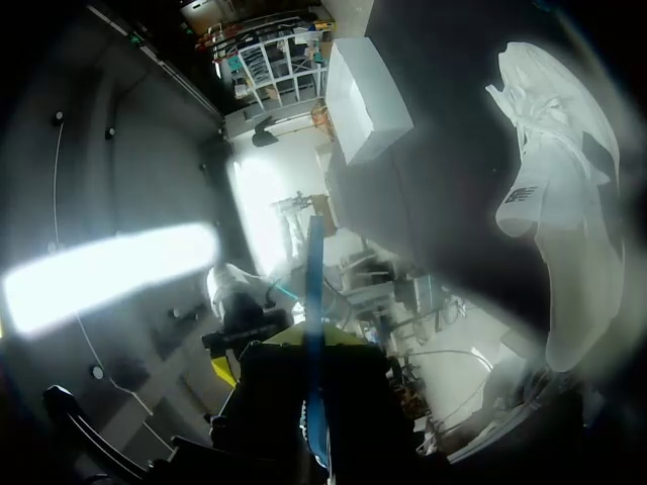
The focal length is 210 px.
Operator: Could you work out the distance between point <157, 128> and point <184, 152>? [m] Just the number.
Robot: 0.92
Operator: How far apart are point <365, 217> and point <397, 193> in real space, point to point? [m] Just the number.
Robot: 0.57
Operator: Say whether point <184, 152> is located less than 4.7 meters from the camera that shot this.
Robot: Yep
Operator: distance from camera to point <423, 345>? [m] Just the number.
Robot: 2.67
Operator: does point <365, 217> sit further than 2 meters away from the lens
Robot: Nope
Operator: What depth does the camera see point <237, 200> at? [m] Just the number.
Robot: 4.46
